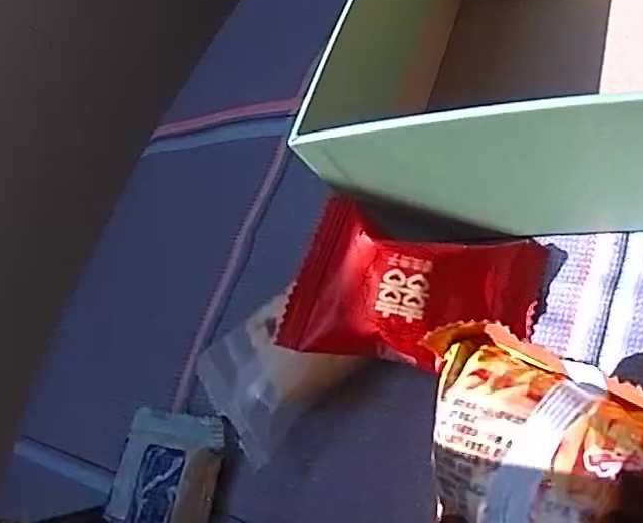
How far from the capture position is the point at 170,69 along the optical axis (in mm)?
1037

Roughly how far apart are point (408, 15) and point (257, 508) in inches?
7.16

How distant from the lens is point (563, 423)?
0.389 feet

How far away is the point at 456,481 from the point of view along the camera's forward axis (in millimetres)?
127

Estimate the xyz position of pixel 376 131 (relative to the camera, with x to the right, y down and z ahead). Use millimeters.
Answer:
(14, -35, 201)

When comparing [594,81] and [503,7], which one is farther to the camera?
[503,7]

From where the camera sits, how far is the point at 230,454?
256 millimetres

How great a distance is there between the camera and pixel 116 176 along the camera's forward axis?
98.2 cm

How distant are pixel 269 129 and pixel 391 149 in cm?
14.1

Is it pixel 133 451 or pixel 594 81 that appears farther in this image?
pixel 133 451

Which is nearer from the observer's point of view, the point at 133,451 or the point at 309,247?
the point at 309,247

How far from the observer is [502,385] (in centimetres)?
13.0

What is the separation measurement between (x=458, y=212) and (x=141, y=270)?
0.577ft

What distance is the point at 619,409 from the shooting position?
0.388ft

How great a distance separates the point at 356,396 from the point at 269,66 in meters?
0.195

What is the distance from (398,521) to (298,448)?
0.154 ft

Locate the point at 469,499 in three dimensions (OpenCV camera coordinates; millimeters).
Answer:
(25, 41, 123)

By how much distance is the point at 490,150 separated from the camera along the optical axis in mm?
192

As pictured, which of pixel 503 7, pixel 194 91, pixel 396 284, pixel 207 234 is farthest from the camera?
pixel 194 91

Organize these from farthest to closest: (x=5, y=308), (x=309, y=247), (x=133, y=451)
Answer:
(x=5, y=308) → (x=133, y=451) → (x=309, y=247)

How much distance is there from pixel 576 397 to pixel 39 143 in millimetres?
884

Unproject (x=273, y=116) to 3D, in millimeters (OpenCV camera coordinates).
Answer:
(-24, -65, 339)

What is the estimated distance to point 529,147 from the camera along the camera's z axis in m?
0.187
